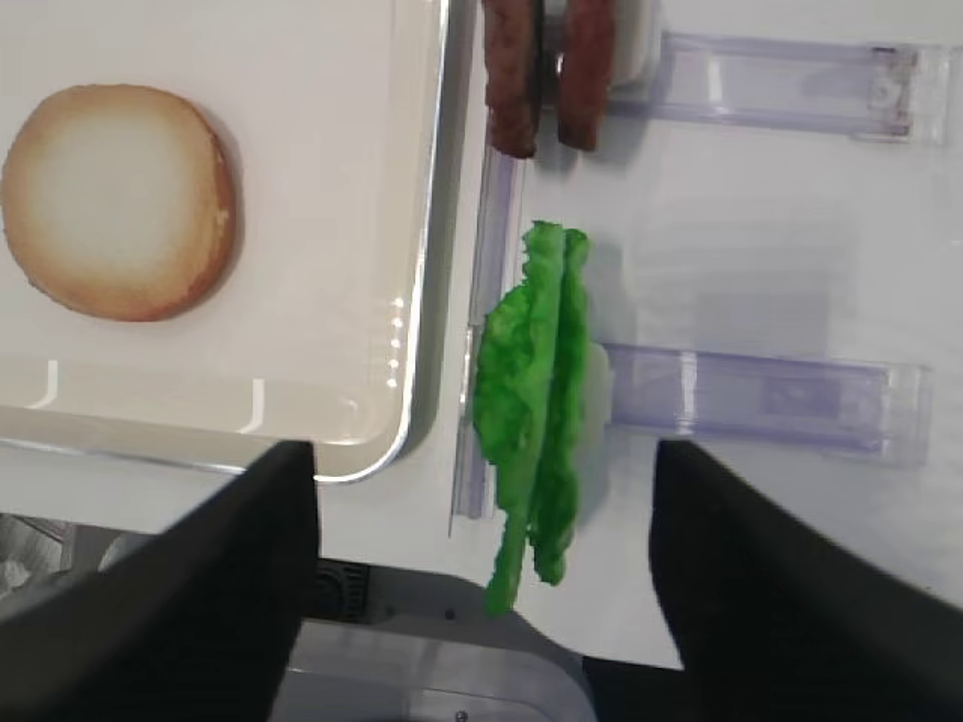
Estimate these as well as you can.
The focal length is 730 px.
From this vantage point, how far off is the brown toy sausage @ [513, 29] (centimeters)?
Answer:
~21.2 cm
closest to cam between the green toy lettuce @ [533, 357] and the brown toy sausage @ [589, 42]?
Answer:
The green toy lettuce
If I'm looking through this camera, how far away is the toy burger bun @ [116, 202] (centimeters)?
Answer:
~29.6 cm
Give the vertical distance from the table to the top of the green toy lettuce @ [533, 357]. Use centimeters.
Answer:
~12.5 cm
